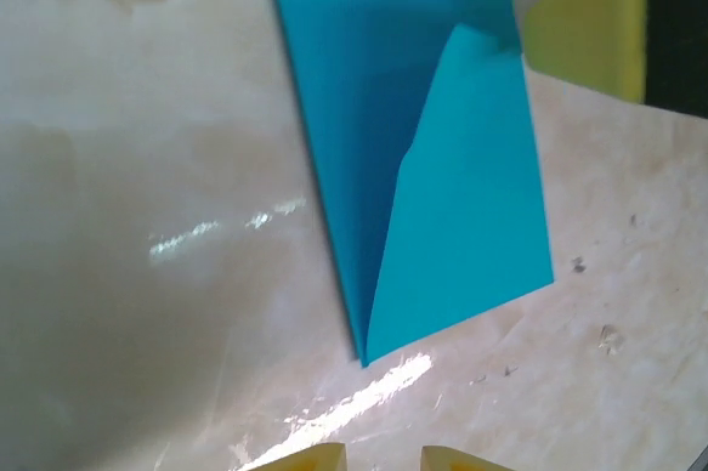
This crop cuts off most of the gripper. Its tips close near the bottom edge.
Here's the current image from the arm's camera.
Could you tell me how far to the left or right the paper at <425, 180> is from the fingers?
13 mm right
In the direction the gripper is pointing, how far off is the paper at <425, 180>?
about 89 mm
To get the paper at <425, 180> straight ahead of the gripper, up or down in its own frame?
up
